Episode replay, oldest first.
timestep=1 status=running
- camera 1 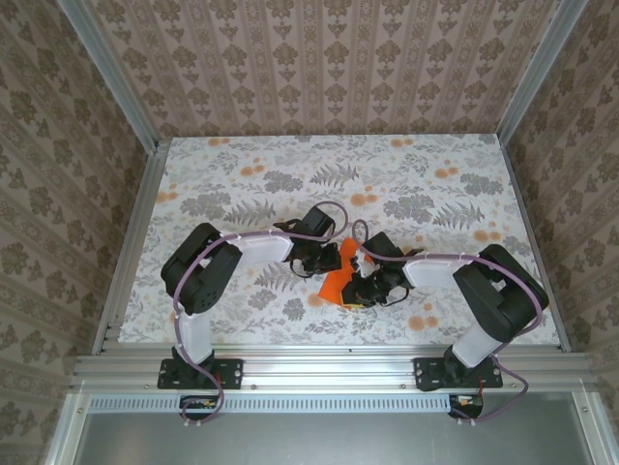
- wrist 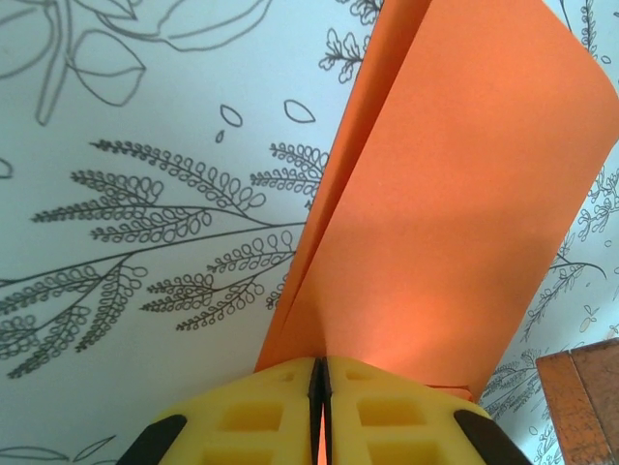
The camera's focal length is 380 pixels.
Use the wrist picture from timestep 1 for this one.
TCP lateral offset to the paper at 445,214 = 1.3 in to the right
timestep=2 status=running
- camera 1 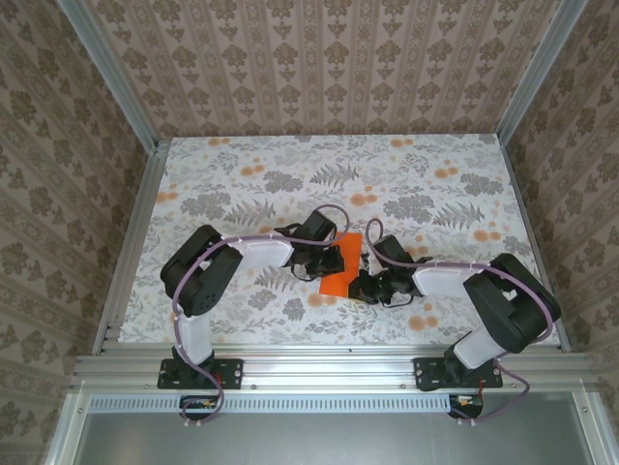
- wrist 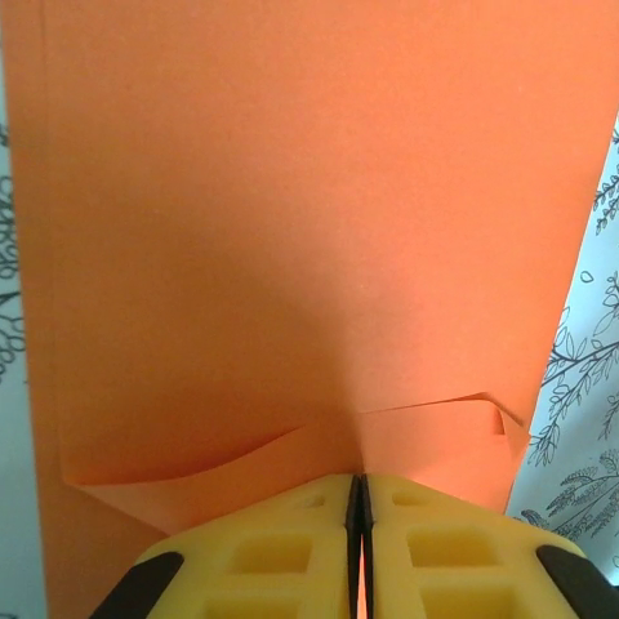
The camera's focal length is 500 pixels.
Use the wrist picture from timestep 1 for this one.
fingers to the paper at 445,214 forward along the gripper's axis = 1.0 in
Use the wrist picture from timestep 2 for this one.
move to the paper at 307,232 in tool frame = 0.3 in to the left / 2.0 in up / 0.1 in forward
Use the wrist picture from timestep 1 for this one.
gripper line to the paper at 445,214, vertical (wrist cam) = 1.3 in up
